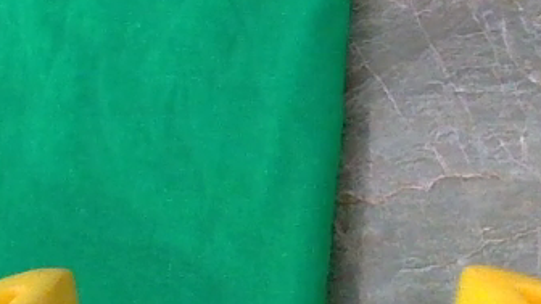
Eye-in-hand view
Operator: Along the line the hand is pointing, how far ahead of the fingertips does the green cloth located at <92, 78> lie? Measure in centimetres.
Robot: about 12.7 cm
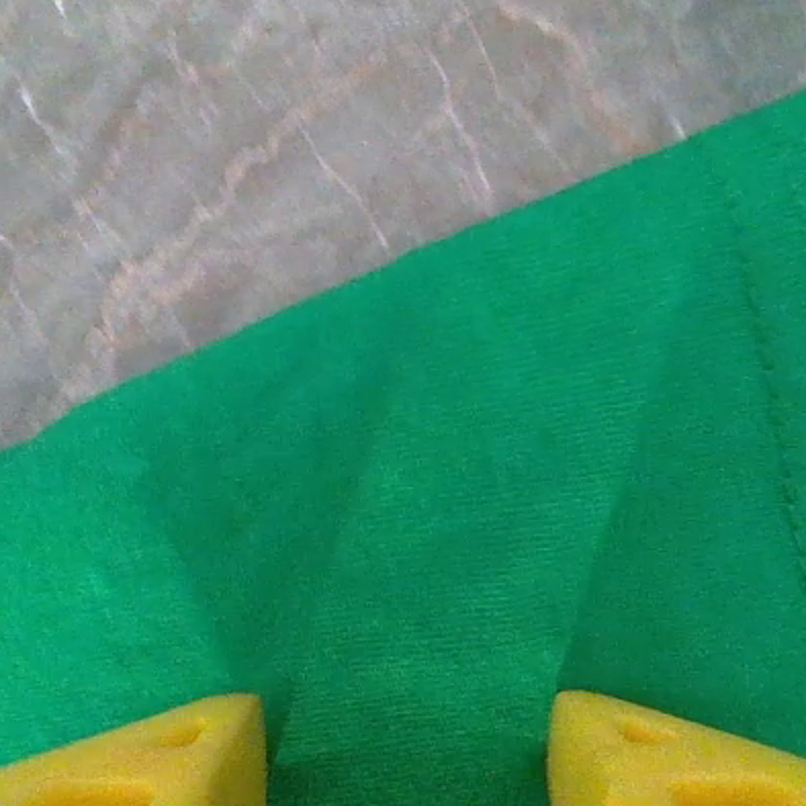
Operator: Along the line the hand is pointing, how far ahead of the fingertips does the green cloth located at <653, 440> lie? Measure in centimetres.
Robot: about 1.4 cm
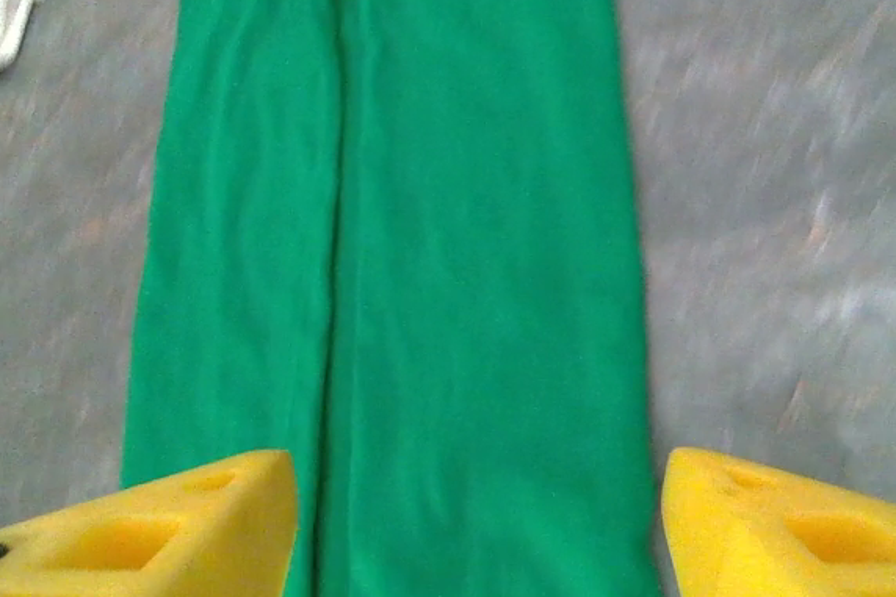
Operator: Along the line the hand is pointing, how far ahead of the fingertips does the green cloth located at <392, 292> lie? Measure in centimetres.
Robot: about 13.9 cm
